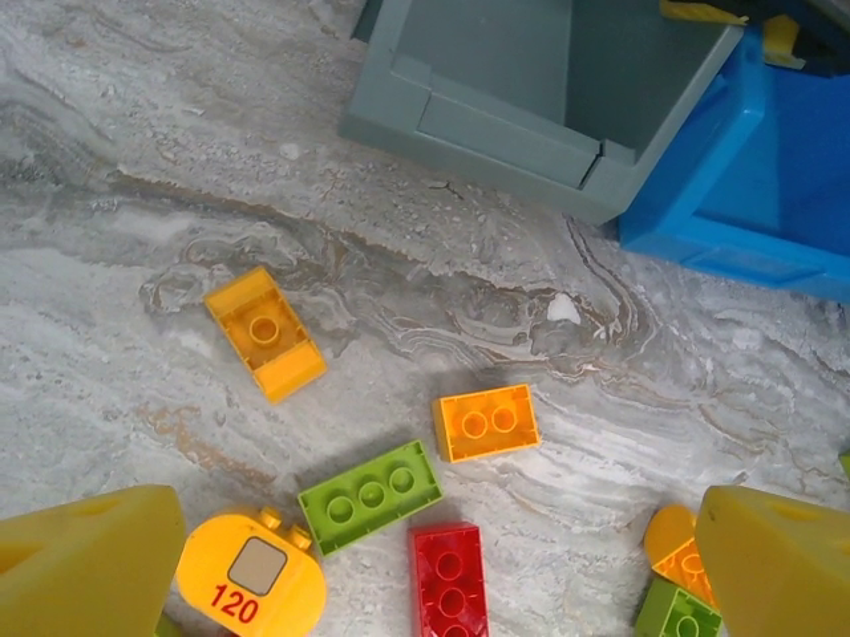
### Once the picture is rotated 180 degrees, which would have the smaller top-origin y pixel value, the upturned orange brick @ (264,332) or the red brick @ (449,581)?
the red brick

### Where, right or left, would the upturned orange brick @ (264,332) be in a left-right mirrored copy of the picture?
right

### Which has less clearance from the photo's bottom edge, the upturned orange brick @ (264,332) or the green brick @ (369,495)?
the green brick

### Numbering them 1 and 2 from the left in this photo, which gets number 1, the upturned orange brick @ (264,332) or the red brick @ (449,581)?
the upturned orange brick

